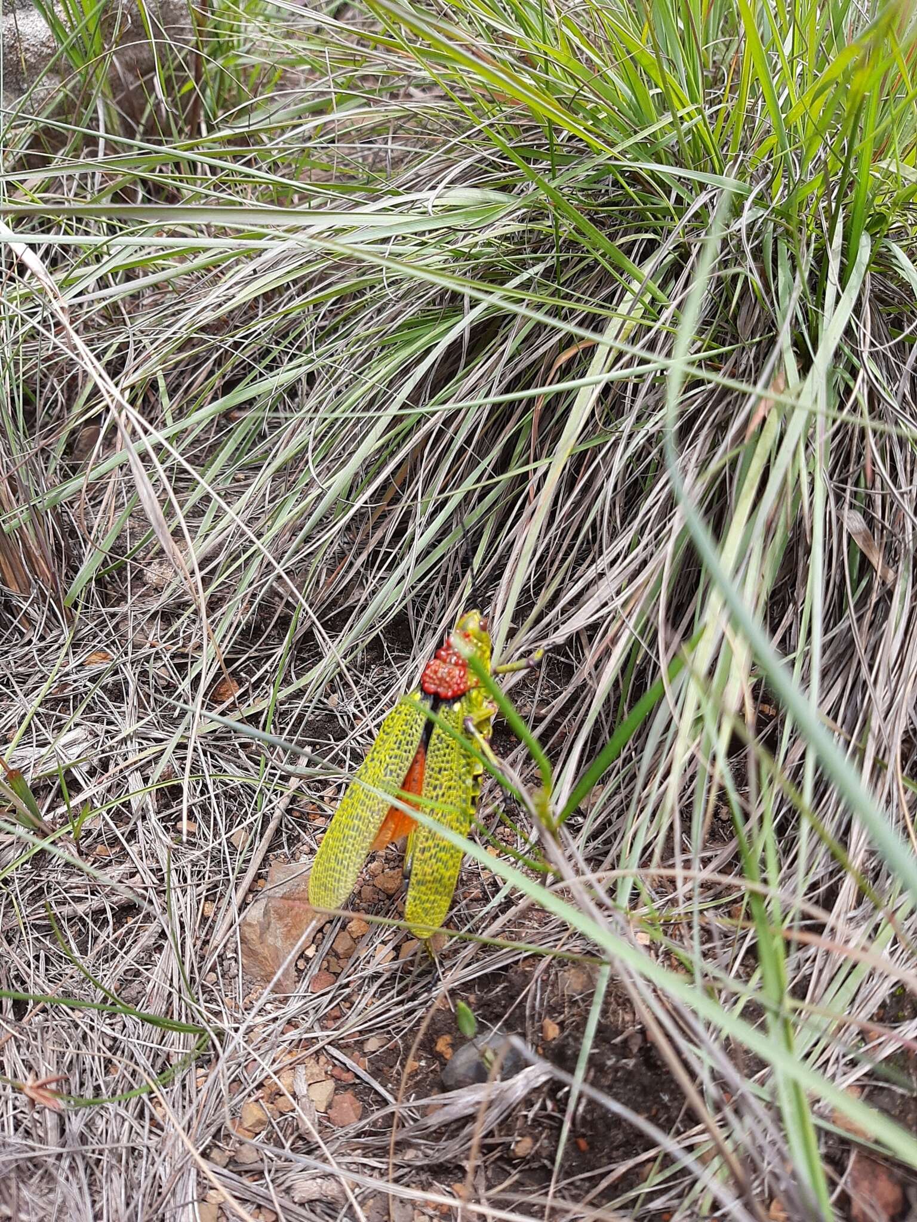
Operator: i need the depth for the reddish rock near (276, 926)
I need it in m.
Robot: Around 0.283 m.
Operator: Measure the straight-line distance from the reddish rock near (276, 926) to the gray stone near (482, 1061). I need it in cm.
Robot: Around 5.5 cm.
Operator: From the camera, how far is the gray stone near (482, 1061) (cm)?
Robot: Around 26.1 cm.
